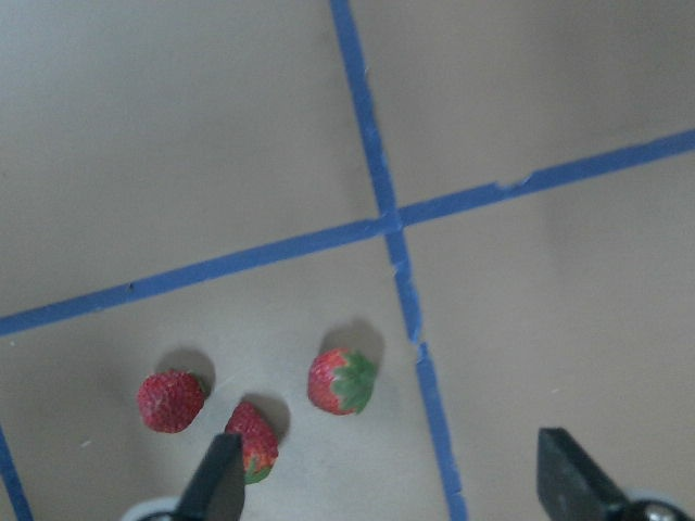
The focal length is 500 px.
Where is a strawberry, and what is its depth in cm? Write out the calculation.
Location: (341, 375)
Endpoints: (334, 414), (347, 349)
Size in the image = sqrt((347 - 334)^2 + (414 - 349)^2) = 66 px
Real size: about 3.1 cm
Depth = focal length * real size / size in the image = 500 * 3.1 / 66 = 23.5 cm
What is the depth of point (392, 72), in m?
0.240
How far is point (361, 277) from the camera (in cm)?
25.4
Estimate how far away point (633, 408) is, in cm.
25.5
